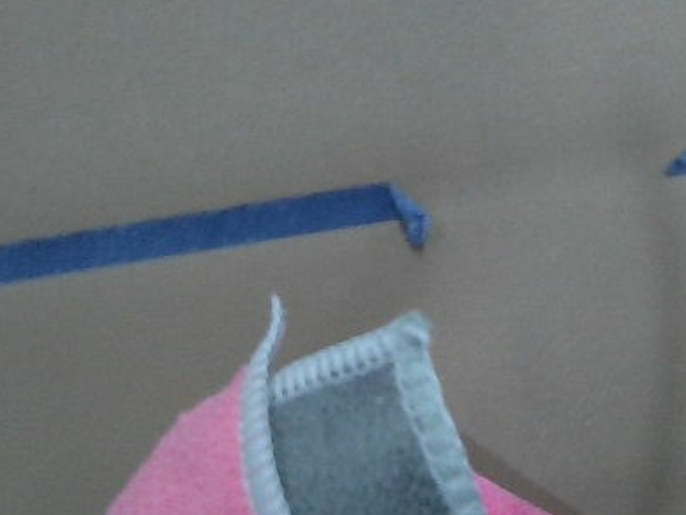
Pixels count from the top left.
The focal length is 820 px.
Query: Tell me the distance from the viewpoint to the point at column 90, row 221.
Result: I'd say 7.9 in.
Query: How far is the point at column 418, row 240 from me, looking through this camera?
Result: Looks like 8.0 in.
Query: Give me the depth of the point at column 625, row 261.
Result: 8.1 in from the camera.
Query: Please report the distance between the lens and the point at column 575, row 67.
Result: The camera is 7.8 in from the point at column 575, row 67.
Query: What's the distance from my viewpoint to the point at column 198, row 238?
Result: I'd estimate 7.9 in.
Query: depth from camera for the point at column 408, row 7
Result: Around 7.7 in.
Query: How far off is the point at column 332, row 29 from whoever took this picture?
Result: I'd estimate 7.7 in.
